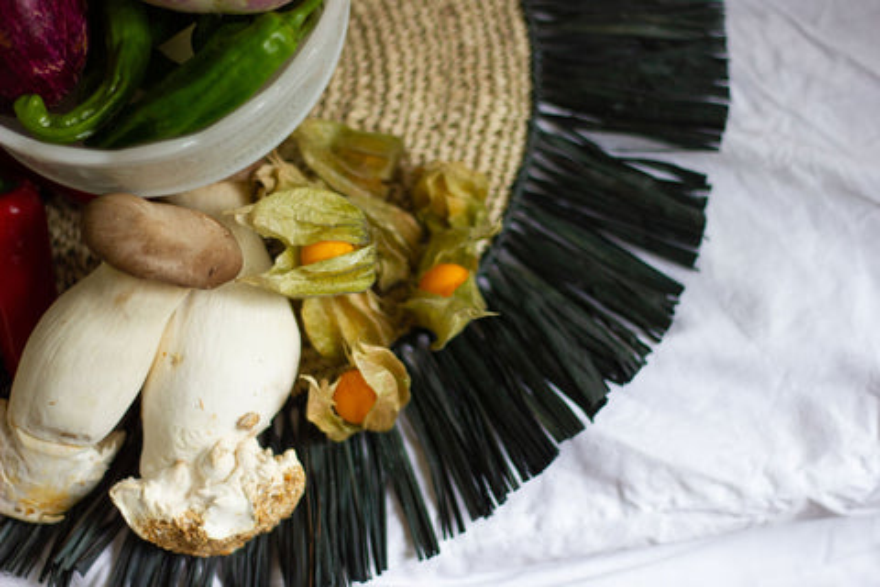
Along the camera's viewing axis, the papery husk @ (x=307, y=230) is 39 cm out.
From the viewpoint of this photo, the king oyster mushroom @ (x=217, y=409) is 37 cm away.
In this image, the depth of the orange berry @ (x=352, y=397) is roughly 40 cm.
Looking through the camera, the point at (x=261, y=13) is about 36 cm away.
Measured from the camera, the closer of the point at (x=629, y=123) and the point at (x=50, y=66) is the point at (x=50, y=66).
The point at (x=512, y=224) lies at roughly 44 cm from the camera.
The actual distance between the orange berry @ (x=352, y=397) and the point at (x=512, y=224) is close to 9 cm.
